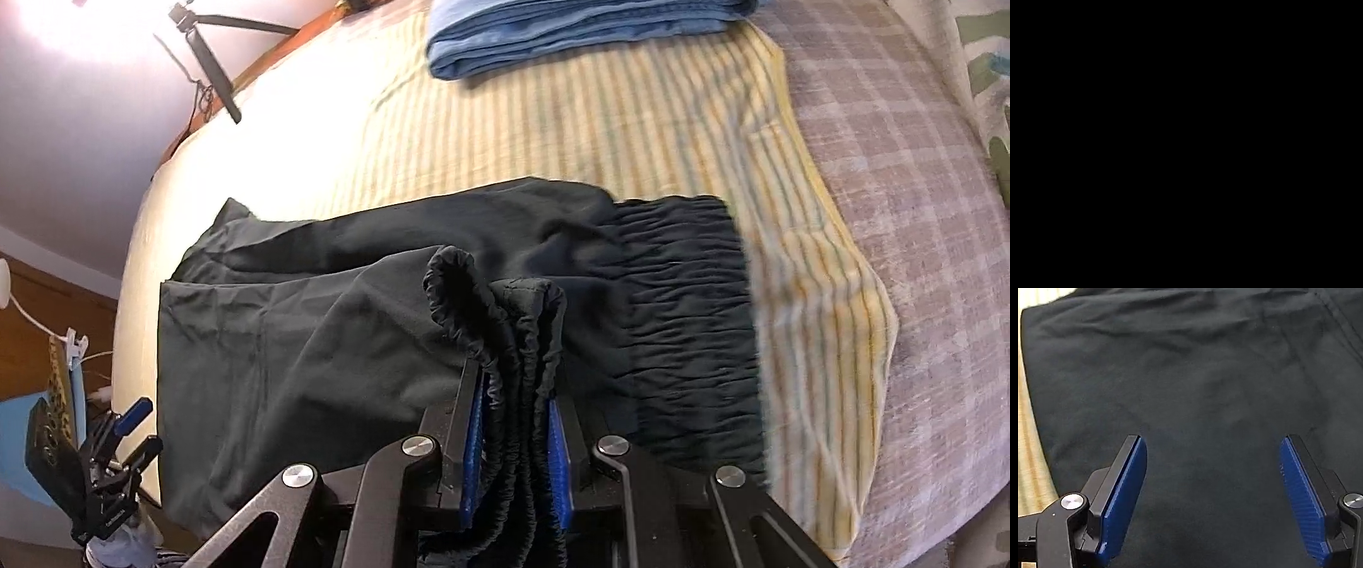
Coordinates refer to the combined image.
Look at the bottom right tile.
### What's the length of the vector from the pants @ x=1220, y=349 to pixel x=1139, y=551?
12.6 centimetres

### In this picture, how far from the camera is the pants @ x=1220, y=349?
18.8 centimetres

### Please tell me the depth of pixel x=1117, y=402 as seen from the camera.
16.2 centimetres

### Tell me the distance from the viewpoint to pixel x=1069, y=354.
17.1 centimetres

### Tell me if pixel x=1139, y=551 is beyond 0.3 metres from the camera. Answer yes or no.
no

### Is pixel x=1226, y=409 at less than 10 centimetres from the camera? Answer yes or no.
no

